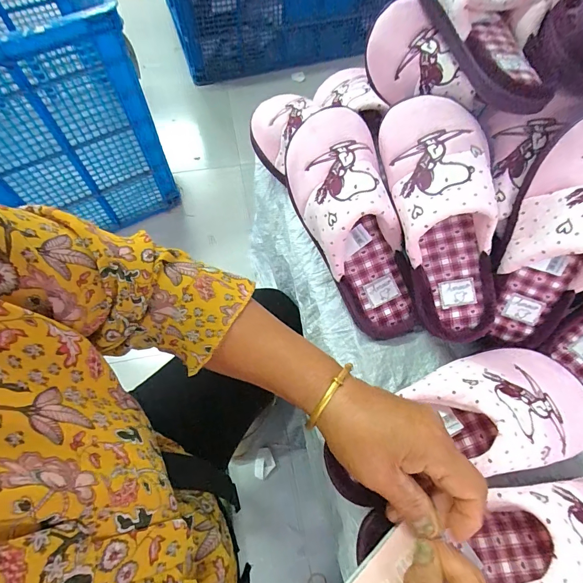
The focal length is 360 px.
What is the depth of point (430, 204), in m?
0.309
